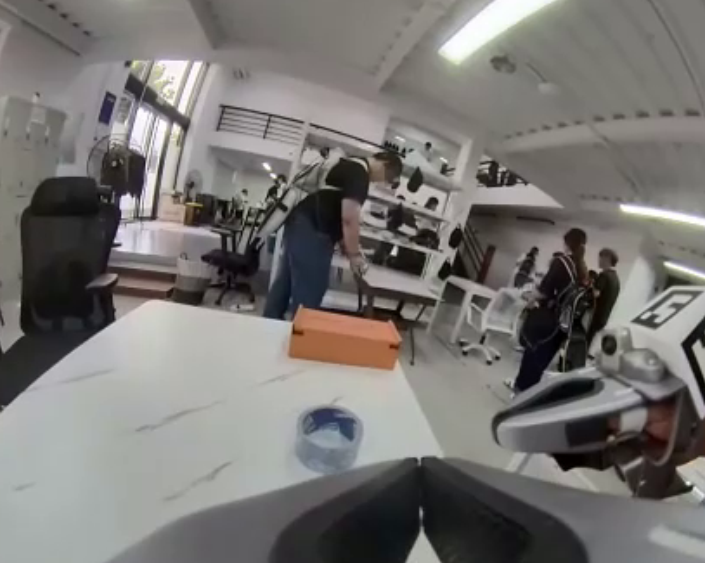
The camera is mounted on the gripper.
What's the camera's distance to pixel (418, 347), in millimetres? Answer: 2658 mm
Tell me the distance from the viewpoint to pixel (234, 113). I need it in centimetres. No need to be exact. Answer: 591 cm
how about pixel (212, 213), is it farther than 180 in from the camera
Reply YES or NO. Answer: YES
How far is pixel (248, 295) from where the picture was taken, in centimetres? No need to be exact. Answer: 290 cm
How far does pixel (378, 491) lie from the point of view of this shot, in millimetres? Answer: 69 mm
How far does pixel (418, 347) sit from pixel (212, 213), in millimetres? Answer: 5423 mm
